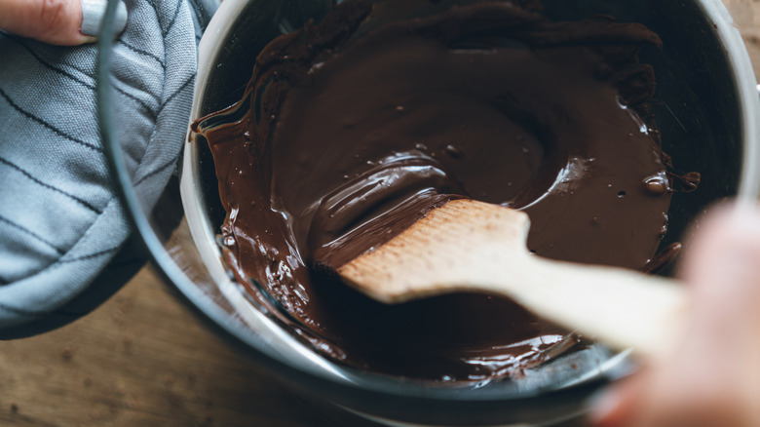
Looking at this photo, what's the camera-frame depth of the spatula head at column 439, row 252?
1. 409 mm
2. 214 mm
2
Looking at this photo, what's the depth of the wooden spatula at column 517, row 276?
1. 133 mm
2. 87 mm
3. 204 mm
3
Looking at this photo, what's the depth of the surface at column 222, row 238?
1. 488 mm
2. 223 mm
2
